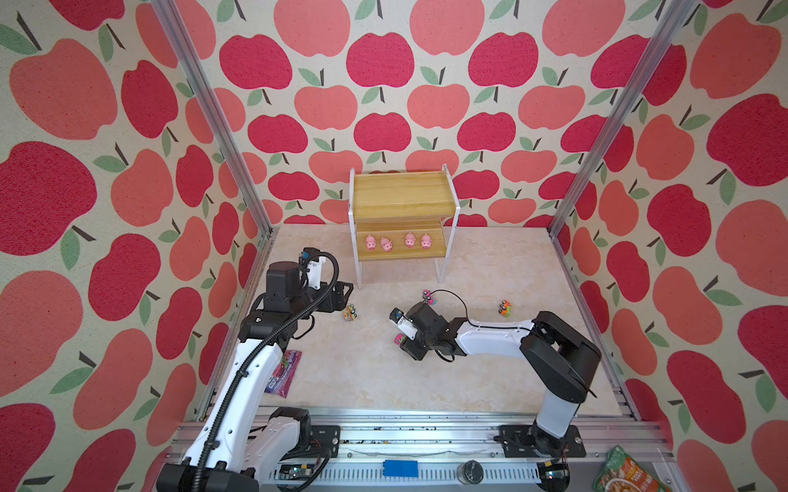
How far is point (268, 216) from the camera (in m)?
1.229
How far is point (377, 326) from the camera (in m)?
0.963
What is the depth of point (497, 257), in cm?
114.7
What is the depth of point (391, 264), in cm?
111.6
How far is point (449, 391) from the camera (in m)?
0.836
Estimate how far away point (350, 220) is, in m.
0.790
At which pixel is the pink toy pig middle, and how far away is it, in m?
(386, 244), 0.936 m
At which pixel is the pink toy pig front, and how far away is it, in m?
(426, 240), 0.950 m
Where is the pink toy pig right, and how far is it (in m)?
(370, 242), 0.943 m
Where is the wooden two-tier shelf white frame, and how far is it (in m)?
(395, 215), 0.802 m
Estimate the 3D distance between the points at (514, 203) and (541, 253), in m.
0.222
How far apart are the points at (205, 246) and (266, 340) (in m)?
0.574
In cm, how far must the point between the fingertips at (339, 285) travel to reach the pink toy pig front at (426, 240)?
32.7
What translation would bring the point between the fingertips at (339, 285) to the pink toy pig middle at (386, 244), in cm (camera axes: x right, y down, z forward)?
11.8, -11.2, 16.5
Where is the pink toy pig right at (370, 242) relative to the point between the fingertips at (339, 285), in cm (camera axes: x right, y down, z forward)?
6.8, -11.9, 17.2
